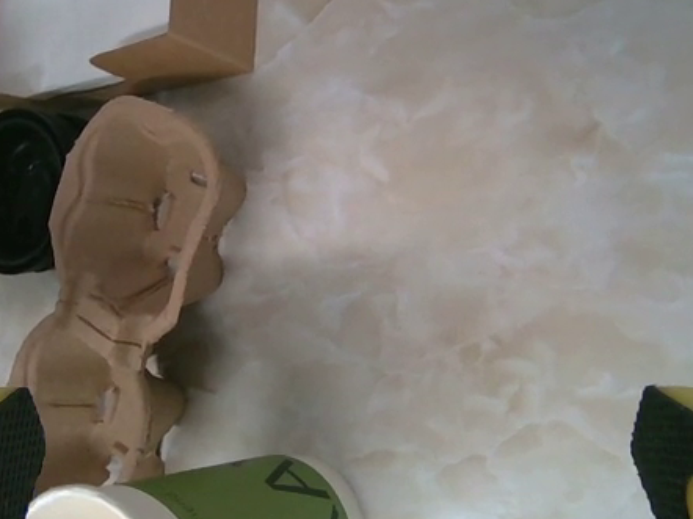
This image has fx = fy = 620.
- What is the up/down distance the TCP must travel in the tool frame to align with the lidless cup near [195, 515]? Round it.
- Target offset 0.09 m down.
- State whether the lidless cup near [195, 515] appears left or right of the gripper.
- Left.
- distance left right from fingers to the lid near [13, 193]? Round it.
- Roughly 0.18 m left for the lid near [13, 193].
- Still short of the lid near [13, 193] after the jaws advance 0.48 m straight ahead? True or false?
- false
- If the gripper moves 0.08 m in the direction it points, is it still short of the lidless cup near [195, 515], or not? True or false?
- false
